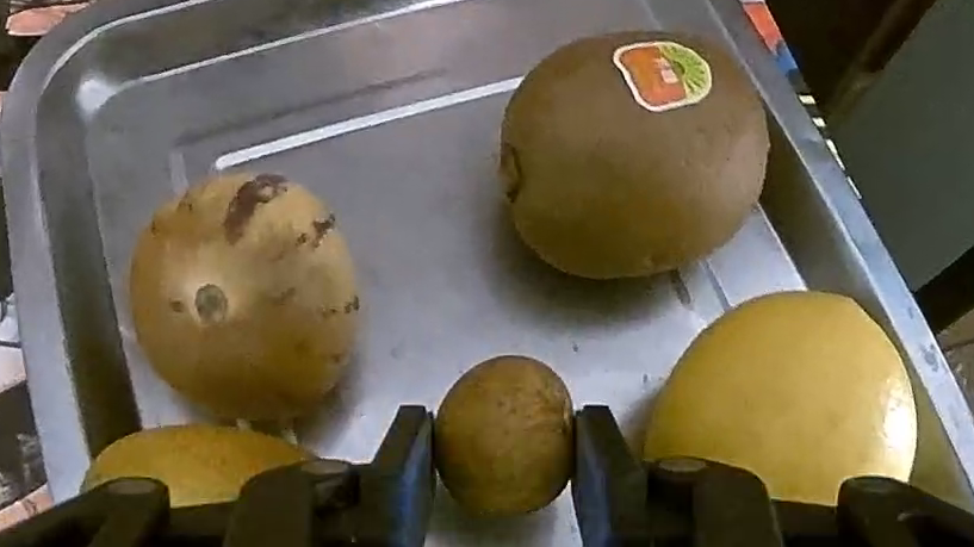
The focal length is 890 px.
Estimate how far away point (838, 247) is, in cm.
21.5
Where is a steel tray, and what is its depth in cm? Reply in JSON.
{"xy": [305, 57], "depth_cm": 23.2}
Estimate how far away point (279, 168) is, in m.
0.216
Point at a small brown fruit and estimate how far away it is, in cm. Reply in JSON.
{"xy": [504, 435], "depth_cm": 14.8}
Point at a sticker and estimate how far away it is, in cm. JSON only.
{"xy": [664, 76], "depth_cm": 18.3}
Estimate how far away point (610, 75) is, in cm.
18.3
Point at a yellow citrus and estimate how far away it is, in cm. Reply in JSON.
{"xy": [782, 391], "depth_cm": 15.4}
